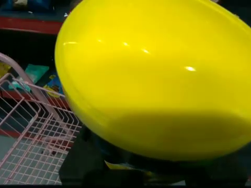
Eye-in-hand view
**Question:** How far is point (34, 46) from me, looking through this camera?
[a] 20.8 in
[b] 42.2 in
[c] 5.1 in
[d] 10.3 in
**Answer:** b

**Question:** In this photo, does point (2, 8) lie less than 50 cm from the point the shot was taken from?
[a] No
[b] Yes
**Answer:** a

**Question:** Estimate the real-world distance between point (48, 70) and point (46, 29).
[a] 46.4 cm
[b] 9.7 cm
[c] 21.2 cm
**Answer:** a

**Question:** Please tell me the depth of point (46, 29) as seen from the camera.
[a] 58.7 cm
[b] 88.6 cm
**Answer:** a

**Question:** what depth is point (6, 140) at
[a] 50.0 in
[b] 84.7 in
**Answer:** a

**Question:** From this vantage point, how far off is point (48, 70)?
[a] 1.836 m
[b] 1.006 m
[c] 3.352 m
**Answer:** b

